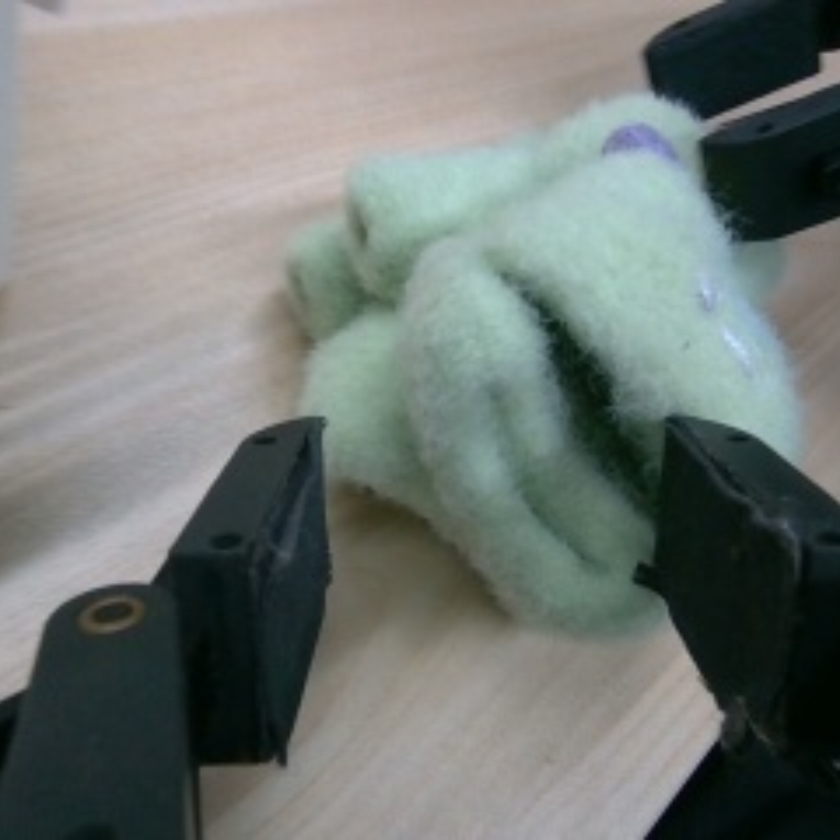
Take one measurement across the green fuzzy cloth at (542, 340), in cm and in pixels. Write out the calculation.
Real size ≈ 8.6 cm
Edge pixels: (495, 150), (616, 632)
Size in pixels = sqrt((616 - 495)^2 + (632 - 150)^2) = 497 px
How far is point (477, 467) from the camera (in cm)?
11.3
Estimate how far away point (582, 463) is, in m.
0.118
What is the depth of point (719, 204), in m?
0.147
